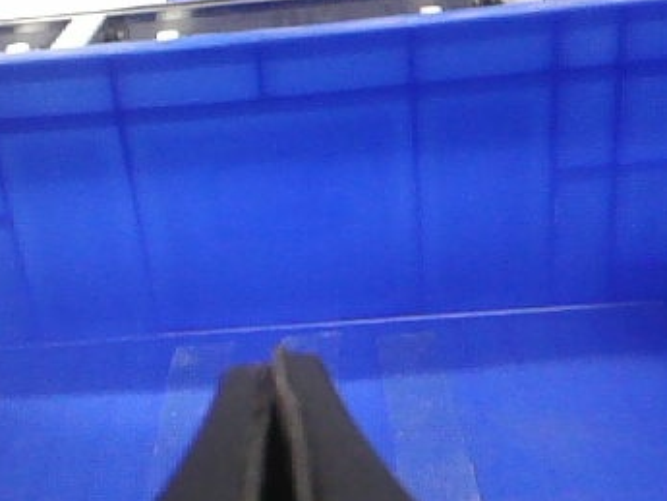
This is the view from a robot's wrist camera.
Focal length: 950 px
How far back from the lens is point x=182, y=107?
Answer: Around 44.0 centimeters.
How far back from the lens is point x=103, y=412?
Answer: Around 45.9 centimeters.
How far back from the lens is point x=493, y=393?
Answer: Around 45.0 centimeters.
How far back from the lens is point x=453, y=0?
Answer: Around 110.4 centimeters.
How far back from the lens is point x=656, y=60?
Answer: Around 44.2 centimeters.
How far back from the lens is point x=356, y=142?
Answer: Around 45.1 centimeters.
